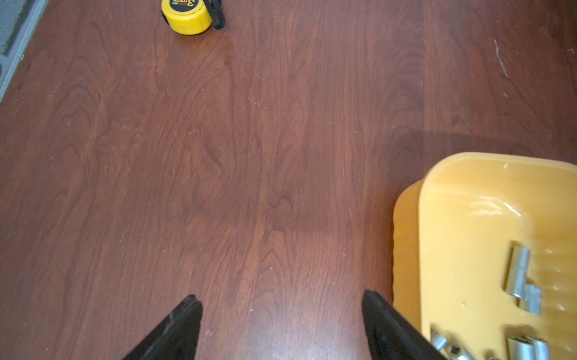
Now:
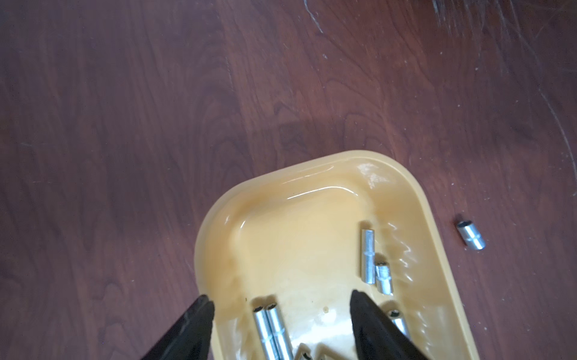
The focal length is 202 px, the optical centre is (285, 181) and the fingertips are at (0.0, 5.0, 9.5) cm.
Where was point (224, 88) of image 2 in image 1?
[415, 89]
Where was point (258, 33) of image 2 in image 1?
[452, 59]
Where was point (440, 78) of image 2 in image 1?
out of view
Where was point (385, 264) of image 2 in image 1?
[536, 286]
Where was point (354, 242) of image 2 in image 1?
[502, 255]
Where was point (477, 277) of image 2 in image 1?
out of view
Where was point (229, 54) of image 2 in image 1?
[425, 67]
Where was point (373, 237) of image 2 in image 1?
[528, 256]
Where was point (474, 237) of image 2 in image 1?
out of view
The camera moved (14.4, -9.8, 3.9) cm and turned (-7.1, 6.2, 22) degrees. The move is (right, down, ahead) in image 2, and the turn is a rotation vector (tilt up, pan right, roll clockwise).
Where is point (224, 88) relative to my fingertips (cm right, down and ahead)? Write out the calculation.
In image 1: (415, 89)
Lens distortion: small
Without the rotation = (415, 89) rotated by (7.1, -6.2, -22) degrees = (347, 23)
Disparity in x = 347 - 224 = 123 px
Pixels from centre = 347 - 285 = 62 px
Depth = (focal length * move right - pixels from centre * move ahead) / disparity = (202 * 14.4 - 62 * 3.9) / 123 = (2908.8 - 241.8) / 123 = 2667 / 123 = 21.7 cm
Right of the camera ~ -6.5 cm
Down from the camera ~ -9.4 cm
Offset = (right, down, depth) - fingertips = (-6.5, -9.4, 21.7) - (0.0, 5.0, 9.5) = (-6.5, -14.4, 12.2) cm
Between the fingers? no
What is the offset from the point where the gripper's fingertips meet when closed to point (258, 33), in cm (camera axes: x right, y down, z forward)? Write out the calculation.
In image 1: (452, 59)
Lens distortion: small
Without the rotation = (452, 59) rotated by (7.1, -6.2, -22) degrees = (371, -21)
Disparity in x = 371 - 258 = 113 px
Pixels from centre = 371 - 285 = 86 px
Depth = (focal length * move right - pixels from centre * move ahead) / disparity = (202 * 14.4 - 86 * 3.9) / 113 = (2908.8 - 335.4) / 113 = 2573.4 / 113 = 22.8 cm
Right of the camera ~ -3.1 cm
Down from the camera ~ -15.7 cm
Offset = (right, down, depth) - fingertips = (-3.1, -15.7, 22.8) - (0.0, 5.0, 9.5) = (-3.1, -20.7, 13.3) cm
Between the fingers? no
